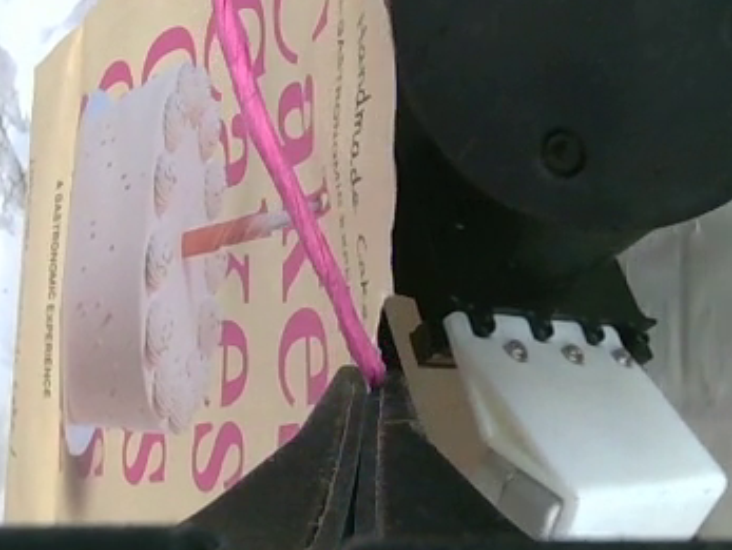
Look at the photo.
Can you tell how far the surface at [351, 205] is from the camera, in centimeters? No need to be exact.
16 cm
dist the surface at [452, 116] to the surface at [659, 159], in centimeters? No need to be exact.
3 cm
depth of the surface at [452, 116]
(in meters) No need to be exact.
0.11 m
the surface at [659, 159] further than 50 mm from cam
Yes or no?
Yes
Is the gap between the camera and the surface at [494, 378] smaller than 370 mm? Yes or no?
Yes
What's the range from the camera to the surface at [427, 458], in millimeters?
100 mm
